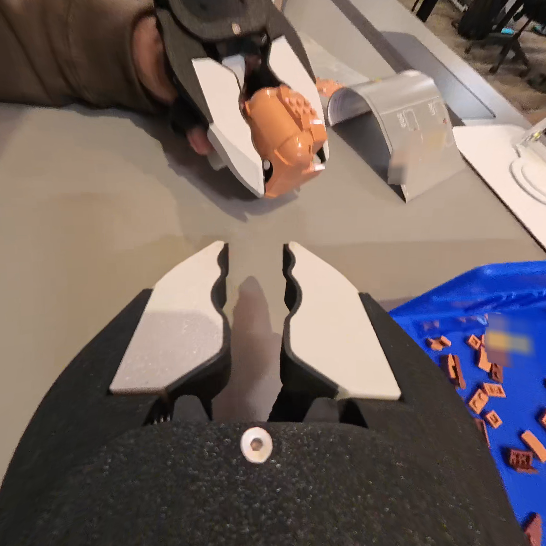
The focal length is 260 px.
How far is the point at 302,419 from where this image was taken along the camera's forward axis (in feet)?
0.572

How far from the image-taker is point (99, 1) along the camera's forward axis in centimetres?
18.3

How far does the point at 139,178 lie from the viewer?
222 mm

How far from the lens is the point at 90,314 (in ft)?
0.549

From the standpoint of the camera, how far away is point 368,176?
11.51 inches

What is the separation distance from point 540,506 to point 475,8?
4625 mm

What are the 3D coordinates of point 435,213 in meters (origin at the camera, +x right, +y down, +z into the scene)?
(0.171, -0.065, 0.290)

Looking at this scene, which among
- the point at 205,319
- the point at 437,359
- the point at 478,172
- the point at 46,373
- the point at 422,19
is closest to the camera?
the point at 205,319

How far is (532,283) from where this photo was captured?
0.475ft

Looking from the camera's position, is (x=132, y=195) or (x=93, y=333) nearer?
(x=93, y=333)

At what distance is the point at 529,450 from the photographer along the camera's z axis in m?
0.196

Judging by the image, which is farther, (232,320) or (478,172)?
(478,172)

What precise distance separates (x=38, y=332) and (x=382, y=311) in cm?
19.5

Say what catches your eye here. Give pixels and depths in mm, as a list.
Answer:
- held model (286, 142): 169 mm
- sleeve (29, 37): 192 mm

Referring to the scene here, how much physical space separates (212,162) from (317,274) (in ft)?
0.508

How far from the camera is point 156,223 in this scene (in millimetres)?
207

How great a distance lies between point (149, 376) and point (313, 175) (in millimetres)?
192

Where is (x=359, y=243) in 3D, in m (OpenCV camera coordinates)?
(0.079, -0.029, 0.248)
